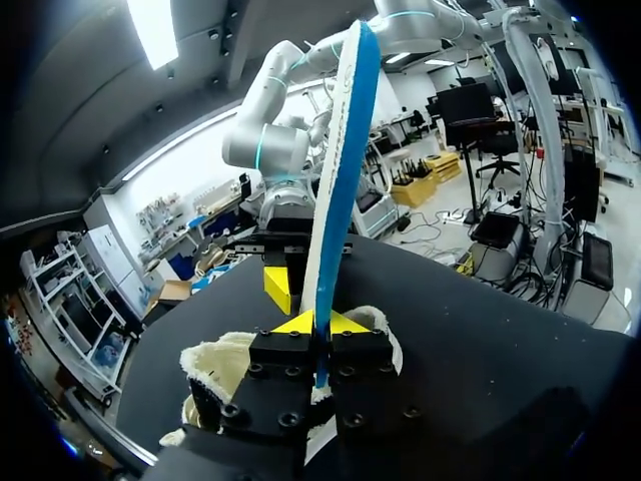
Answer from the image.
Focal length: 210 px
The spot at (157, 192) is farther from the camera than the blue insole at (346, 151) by 339.9 centimeters.
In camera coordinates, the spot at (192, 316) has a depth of 40.7 centimeters.
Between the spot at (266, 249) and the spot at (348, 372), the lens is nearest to the spot at (348, 372).
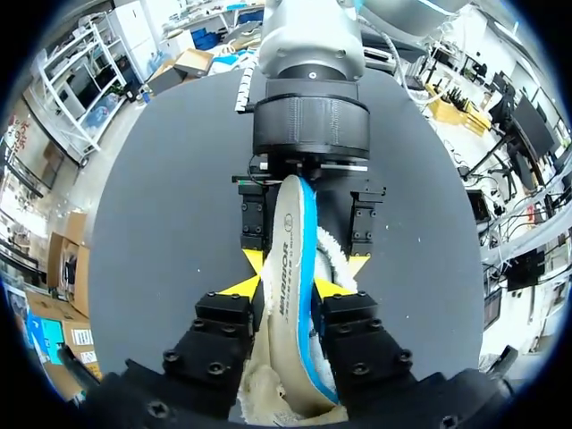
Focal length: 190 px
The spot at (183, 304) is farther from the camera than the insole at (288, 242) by 6.8 centimeters.
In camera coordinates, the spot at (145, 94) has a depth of 99.6 centimeters.
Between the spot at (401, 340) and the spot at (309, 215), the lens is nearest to the spot at (309, 215).
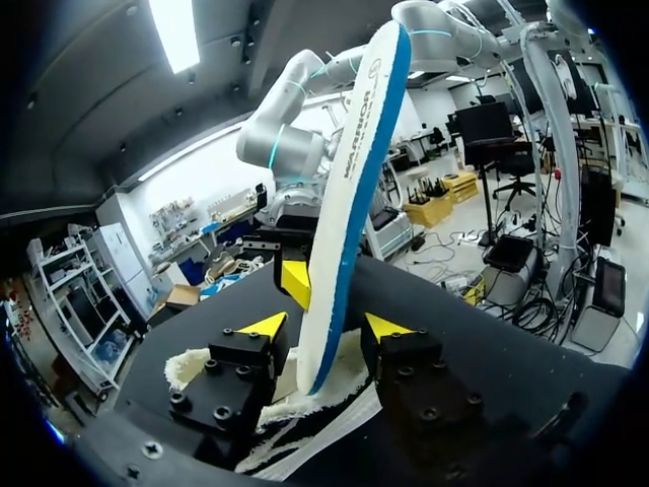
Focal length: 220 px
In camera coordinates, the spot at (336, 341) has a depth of 9.1 centimeters.
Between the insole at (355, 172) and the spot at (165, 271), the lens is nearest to the insole at (355, 172).
